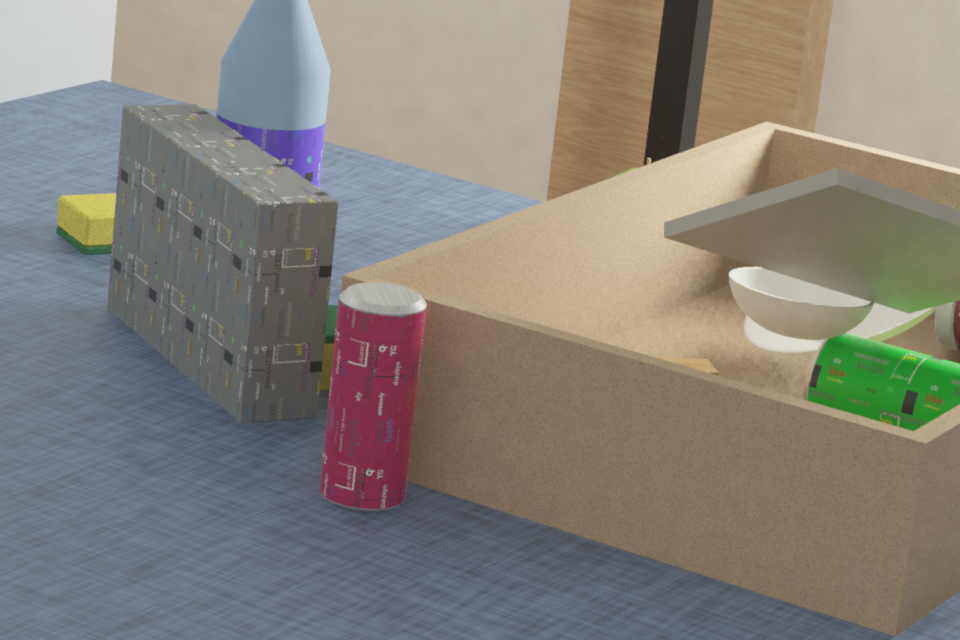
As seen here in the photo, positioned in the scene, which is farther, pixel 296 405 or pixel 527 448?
pixel 296 405

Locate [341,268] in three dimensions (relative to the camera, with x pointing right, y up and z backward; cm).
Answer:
(-10.4, 3.9, -253.2)

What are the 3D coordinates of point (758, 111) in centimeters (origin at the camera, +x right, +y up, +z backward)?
(42.7, 32.0, -517.2)

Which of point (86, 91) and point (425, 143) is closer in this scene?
point (86, 91)

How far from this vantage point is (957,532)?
2010 millimetres

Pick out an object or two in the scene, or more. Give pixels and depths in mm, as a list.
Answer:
- tray (839,238): 2139 mm
- bowl (795,305): 2222 mm

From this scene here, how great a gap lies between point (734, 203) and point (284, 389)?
0.32m

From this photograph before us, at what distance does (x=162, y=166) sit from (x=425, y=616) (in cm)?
48.9

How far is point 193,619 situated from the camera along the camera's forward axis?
1.87m

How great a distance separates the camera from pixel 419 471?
211.1 centimetres

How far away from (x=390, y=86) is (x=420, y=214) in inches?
106.73

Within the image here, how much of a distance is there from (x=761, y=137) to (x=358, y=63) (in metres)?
2.85

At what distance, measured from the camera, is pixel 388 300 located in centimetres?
202.5

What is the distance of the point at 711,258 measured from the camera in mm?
2551

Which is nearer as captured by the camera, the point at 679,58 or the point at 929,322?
the point at 929,322

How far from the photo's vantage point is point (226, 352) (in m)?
2.20

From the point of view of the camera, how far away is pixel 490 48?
210.70 inches

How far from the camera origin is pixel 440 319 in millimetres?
2079
